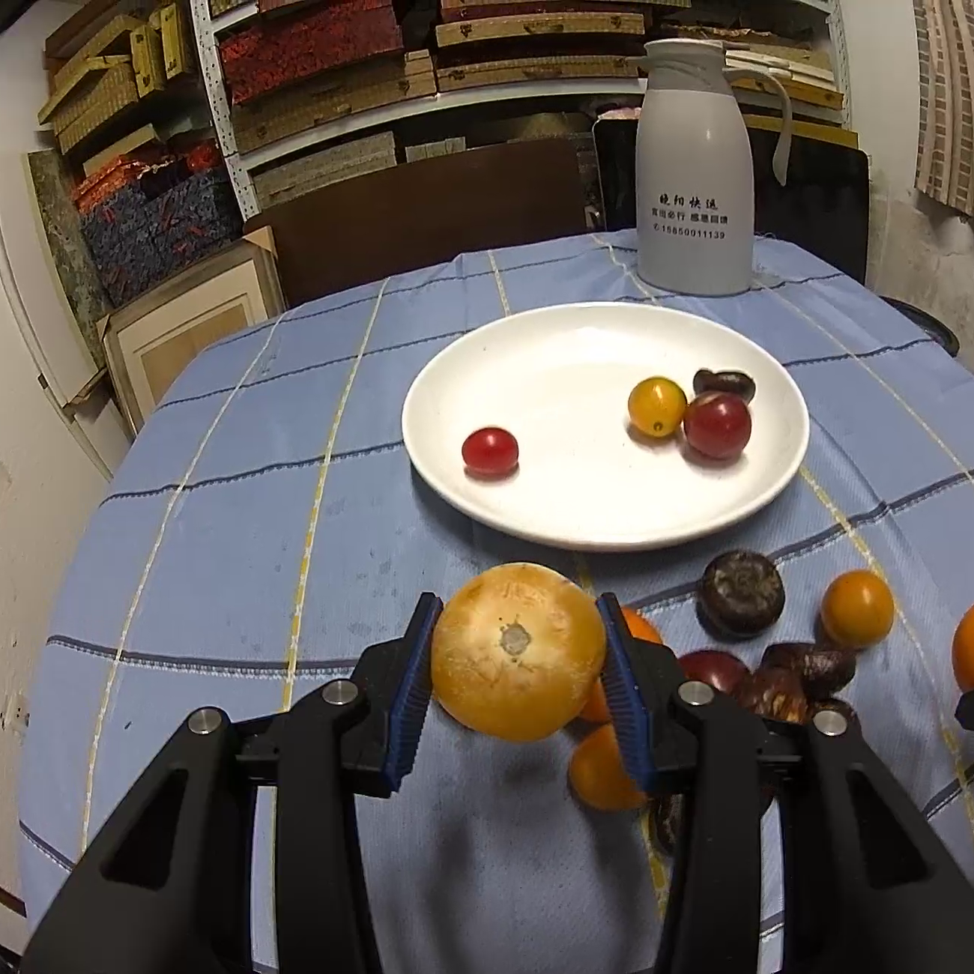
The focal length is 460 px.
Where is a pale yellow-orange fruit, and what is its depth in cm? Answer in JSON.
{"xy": [520, 637], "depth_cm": 9.4}
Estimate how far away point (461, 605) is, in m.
0.102
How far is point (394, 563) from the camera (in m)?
0.246
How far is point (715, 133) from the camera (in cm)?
32.2
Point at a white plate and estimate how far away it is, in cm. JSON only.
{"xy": [553, 377], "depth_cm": 33.9}
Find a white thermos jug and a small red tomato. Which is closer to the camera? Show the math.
White thermos jug: pixel (694, 187), depth ≈ 36.1 cm
Small red tomato: pixel (491, 451), depth ≈ 25.3 cm
Comparison: 25.3 < 36.1
Closer: small red tomato
